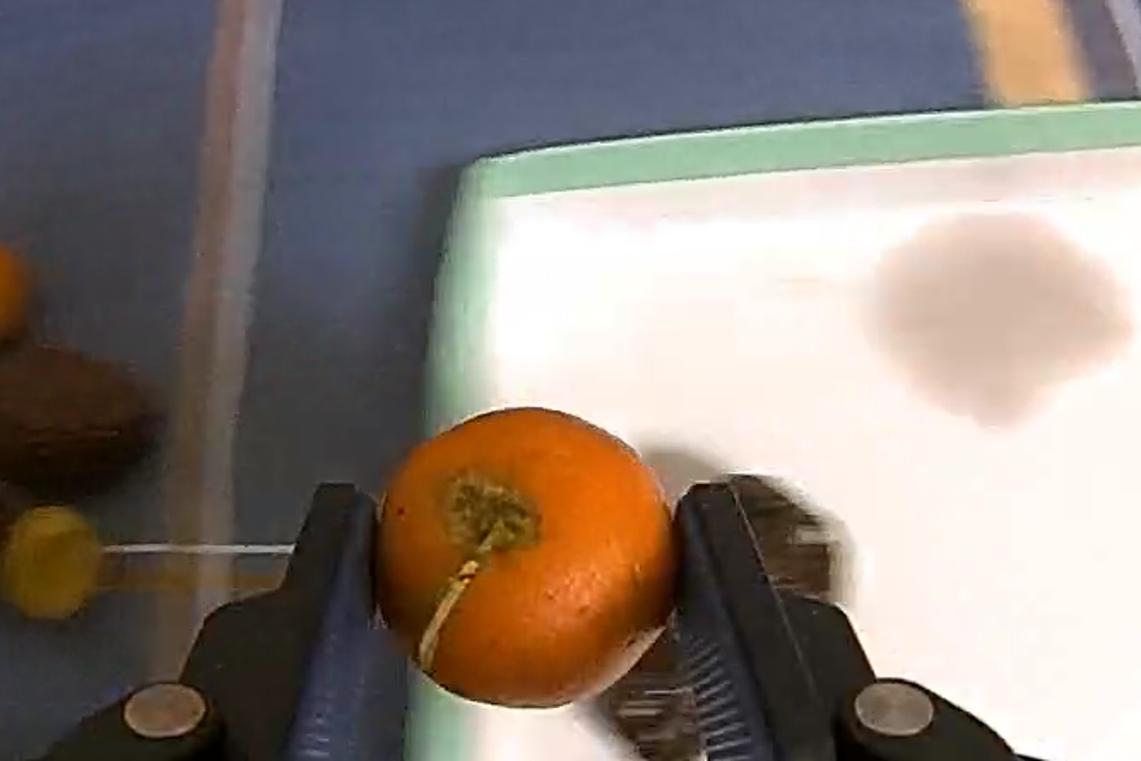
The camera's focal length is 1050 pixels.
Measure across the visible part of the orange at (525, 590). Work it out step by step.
Actual size ≈ 3.4 cm
Opposite edges: (522, 709), (532, 408)
Apparent size = √((532 − 522)² + (709 − 408)²) = 301 px
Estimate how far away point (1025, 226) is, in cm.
22.3
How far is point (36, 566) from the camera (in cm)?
20.8
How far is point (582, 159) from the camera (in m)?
0.223
